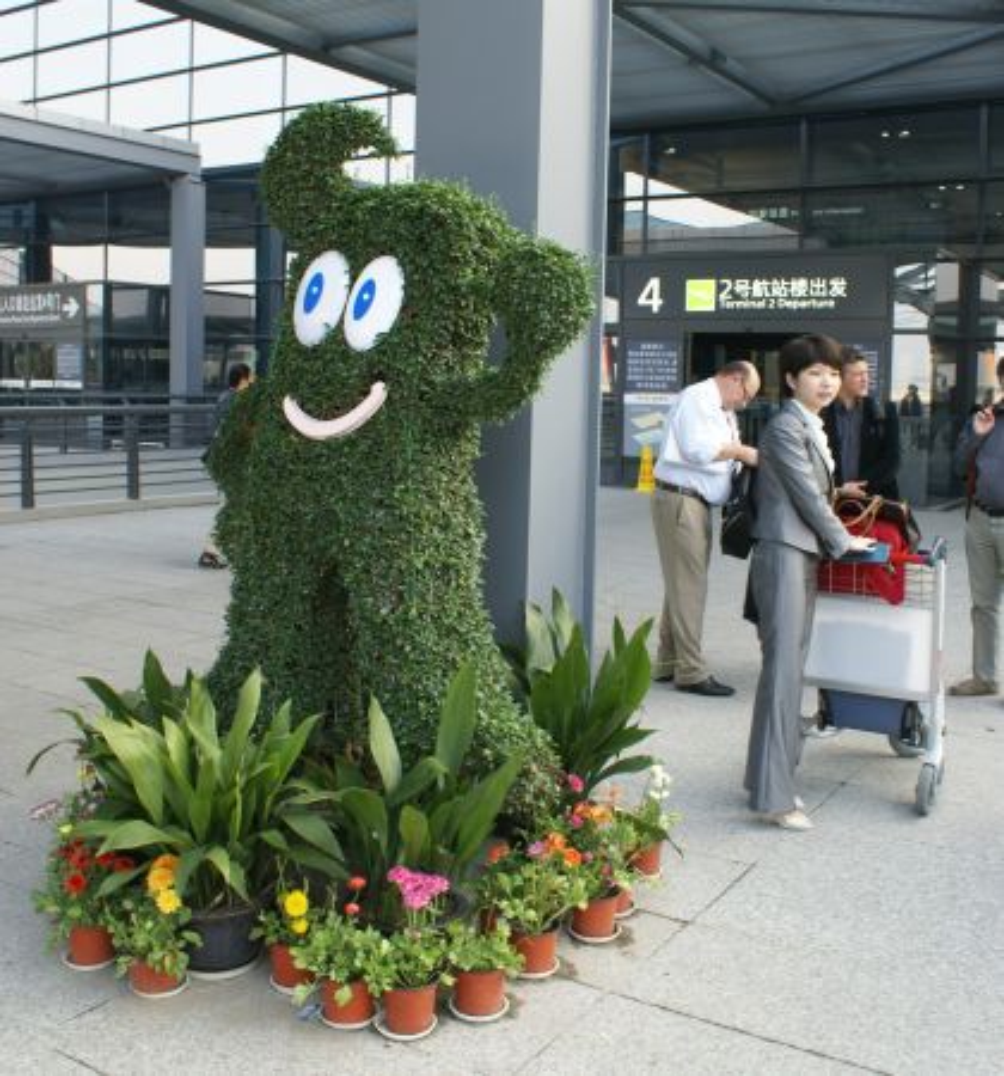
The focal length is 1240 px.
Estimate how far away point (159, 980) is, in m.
3.344
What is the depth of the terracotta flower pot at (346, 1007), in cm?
317.4
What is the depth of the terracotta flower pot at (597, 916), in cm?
372.5
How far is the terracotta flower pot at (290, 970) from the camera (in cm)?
336.7
